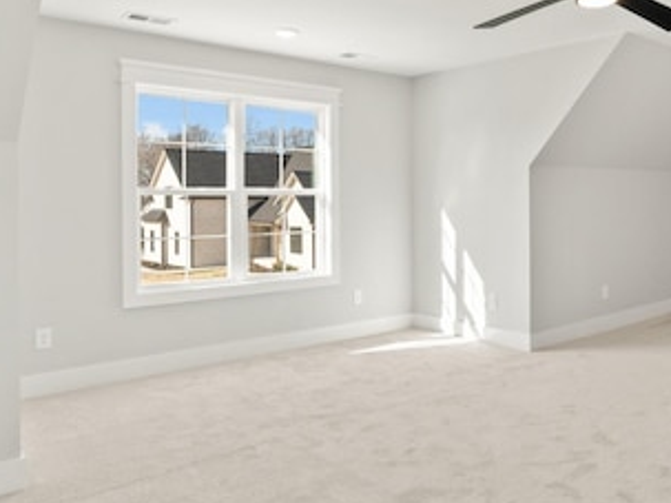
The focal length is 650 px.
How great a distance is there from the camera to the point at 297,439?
3534mm

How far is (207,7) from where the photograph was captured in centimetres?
417

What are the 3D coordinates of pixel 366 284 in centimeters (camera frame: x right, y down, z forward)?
(32, 30, 607)

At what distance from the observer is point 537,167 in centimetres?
521

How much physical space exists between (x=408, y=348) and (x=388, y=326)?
80 centimetres

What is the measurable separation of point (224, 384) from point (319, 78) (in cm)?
265

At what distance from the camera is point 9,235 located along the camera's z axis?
3174 millimetres

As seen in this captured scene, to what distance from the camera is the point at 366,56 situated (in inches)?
211

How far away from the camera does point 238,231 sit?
5.44 meters

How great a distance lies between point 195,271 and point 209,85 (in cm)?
143

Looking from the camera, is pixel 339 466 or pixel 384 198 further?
pixel 384 198

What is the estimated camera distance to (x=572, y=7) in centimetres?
377

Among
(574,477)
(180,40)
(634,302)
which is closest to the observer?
(574,477)

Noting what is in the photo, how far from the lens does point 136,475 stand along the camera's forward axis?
3.25 meters

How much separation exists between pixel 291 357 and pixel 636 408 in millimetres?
2686

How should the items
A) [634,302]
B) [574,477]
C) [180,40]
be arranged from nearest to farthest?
1. [574,477]
2. [180,40]
3. [634,302]

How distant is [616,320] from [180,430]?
13.2 ft

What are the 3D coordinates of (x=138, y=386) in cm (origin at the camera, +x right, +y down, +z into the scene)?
(-125, 88, 475)

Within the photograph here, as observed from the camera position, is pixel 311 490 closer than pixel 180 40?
Yes

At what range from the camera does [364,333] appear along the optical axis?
19.8 ft

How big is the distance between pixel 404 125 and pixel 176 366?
2.91 meters

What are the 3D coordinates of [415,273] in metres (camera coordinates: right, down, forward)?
(0.80, 0.21, 6.31)
